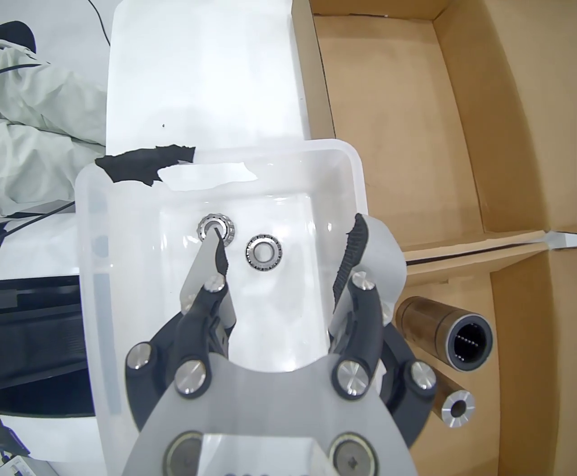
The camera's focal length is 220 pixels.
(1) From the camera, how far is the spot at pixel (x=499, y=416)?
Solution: roughly 22.6 centimetres
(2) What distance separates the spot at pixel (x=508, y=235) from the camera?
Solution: roughly 19.1 centimetres
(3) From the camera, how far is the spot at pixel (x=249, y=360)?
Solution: roughly 22.4 centimetres
